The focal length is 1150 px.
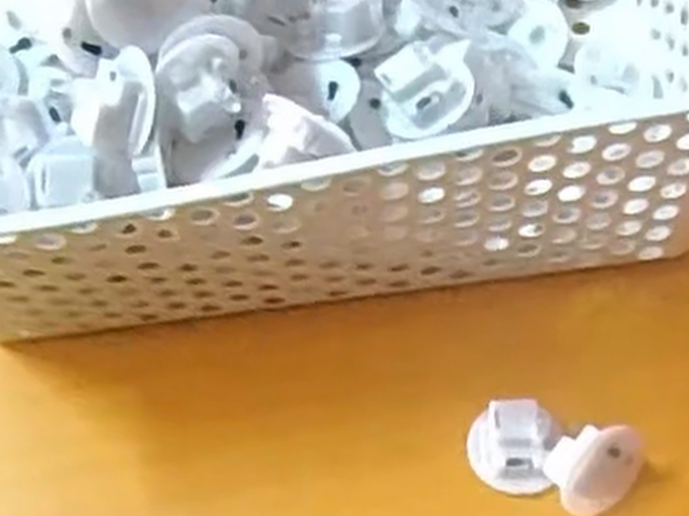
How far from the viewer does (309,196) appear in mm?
332

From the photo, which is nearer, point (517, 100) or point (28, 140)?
point (28, 140)

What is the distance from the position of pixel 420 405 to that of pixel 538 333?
0.166 feet

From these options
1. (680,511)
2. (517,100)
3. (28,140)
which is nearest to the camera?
(28,140)

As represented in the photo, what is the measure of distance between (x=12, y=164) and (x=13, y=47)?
45 mm

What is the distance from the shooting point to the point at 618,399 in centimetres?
39.8

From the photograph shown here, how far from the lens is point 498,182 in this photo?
34.9 cm

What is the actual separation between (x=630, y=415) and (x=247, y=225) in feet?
0.498

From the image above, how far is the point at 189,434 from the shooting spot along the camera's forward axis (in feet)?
1.319

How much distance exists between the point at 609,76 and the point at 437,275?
10.7 centimetres

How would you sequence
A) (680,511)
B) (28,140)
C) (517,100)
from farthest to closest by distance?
(517,100), (680,511), (28,140)

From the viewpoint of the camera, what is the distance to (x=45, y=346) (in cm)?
41.7

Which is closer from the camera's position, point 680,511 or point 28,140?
point 28,140

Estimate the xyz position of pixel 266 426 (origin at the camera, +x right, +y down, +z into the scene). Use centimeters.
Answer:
(-2.7, 5.9, 40.4)

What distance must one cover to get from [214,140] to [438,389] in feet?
0.411

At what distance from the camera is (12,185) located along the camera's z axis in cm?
33.0

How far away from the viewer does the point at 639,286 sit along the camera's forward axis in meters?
0.417

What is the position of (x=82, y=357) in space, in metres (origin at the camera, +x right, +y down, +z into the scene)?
(-0.094, 0.036, 0.416)

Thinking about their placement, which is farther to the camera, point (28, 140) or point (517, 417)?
point (517, 417)

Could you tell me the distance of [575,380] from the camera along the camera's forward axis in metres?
0.404

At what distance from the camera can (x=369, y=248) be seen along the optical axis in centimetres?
37.9

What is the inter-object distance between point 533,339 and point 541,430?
0.149 ft

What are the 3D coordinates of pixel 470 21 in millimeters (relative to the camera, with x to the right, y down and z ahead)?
(51, -95, 457)
